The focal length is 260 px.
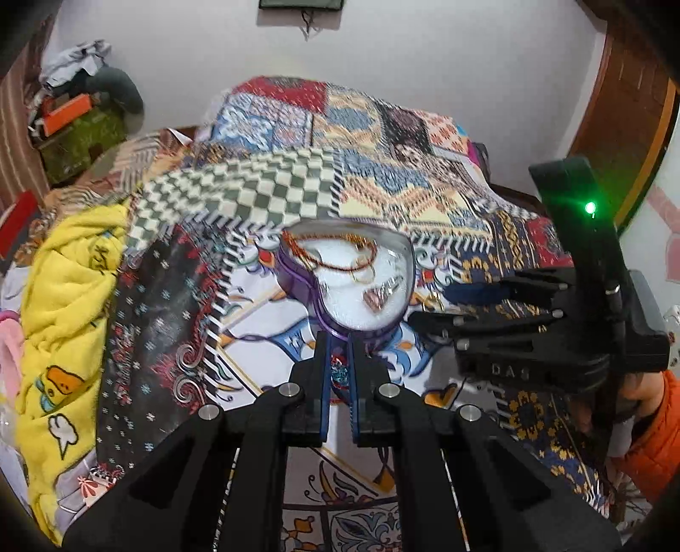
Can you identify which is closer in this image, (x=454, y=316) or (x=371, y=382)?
(x=371, y=382)

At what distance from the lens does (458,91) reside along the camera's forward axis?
3.776ft

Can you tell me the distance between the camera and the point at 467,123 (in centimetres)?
132.0

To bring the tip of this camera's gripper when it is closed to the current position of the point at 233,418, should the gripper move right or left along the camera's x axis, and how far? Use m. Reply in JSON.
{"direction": "left", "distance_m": 0.033}

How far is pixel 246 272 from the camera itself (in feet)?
0.61

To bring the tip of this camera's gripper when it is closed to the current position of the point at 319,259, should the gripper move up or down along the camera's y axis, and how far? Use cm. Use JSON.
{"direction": "up", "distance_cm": 4.5}

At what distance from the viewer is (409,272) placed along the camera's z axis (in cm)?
17.8

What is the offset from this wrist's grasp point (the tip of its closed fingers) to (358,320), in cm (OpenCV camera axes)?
(1.1, -0.6, 2.6)

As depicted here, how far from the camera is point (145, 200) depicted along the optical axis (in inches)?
9.54

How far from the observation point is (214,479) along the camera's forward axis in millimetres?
46

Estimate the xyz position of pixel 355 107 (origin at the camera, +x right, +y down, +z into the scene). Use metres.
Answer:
(0.038, -0.447, 0.599)

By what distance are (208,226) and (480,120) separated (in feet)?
5.80

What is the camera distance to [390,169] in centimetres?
28.4

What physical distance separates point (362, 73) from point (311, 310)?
1.43 m

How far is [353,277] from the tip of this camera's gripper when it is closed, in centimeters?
5.9

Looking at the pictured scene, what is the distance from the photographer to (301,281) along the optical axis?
0.16 m

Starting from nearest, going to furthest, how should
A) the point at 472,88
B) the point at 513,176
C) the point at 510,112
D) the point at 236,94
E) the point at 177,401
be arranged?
the point at 177,401, the point at 236,94, the point at 472,88, the point at 510,112, the point at 513,176

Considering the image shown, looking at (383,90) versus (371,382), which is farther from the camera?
(383,90)

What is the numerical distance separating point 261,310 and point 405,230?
0.15m

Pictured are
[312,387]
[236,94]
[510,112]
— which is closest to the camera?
[312,387]

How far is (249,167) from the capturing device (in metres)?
0.25

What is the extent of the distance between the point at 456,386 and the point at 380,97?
1.50m

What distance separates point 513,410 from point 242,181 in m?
0.30

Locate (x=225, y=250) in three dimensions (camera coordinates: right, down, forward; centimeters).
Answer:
(-9.3, -1.9, 19.7)

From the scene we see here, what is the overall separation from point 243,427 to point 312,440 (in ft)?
0.07

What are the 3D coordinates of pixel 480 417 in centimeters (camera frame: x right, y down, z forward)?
(4.2, 4.3, 6.1)

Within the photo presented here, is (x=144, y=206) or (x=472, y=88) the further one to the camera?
(x=472, y=88)
